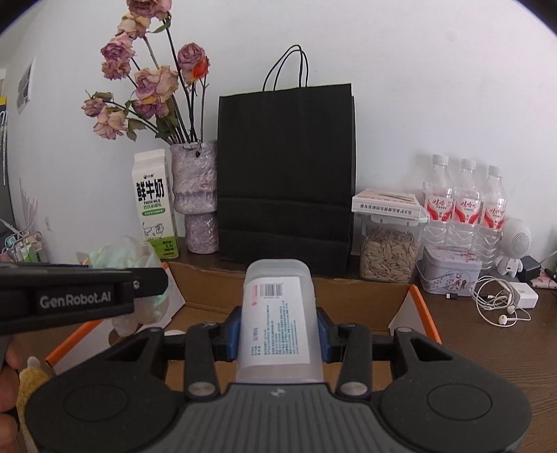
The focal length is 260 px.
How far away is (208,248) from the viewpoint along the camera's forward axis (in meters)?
0.550

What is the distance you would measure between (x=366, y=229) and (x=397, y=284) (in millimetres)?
150

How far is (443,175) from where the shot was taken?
1.310 ft

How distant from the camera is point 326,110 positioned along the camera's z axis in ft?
1.189

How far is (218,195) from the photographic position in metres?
0.488

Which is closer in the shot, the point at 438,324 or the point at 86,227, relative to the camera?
the point at 438,324

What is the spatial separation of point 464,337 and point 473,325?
0.038 metres

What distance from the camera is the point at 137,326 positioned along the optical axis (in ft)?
0.515

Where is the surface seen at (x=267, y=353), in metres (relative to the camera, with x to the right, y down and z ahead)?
(-0.005, 0.040, 0.097)

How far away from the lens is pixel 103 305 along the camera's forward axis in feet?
0.307

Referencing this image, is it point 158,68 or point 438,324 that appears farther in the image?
point 158,68

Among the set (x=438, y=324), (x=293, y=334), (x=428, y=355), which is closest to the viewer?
(x=428, y=355)

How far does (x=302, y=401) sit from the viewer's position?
5.2cm

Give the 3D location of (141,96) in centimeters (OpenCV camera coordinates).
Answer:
(-24.3, -27.4, 34.7)

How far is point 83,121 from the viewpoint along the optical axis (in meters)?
0.698

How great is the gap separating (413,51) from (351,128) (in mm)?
261

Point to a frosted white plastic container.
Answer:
(279, 317)

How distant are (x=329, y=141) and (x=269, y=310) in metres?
0.341
